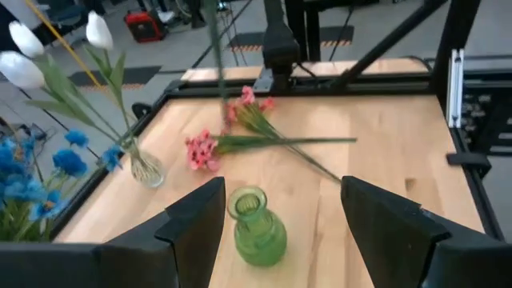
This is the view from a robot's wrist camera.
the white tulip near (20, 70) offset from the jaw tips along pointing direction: 21 cm
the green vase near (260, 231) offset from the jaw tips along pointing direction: 18 cm
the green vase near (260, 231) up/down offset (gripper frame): 16 cm down
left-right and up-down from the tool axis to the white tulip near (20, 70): 28 cm left, then 4 cm up
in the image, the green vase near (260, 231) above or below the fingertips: below
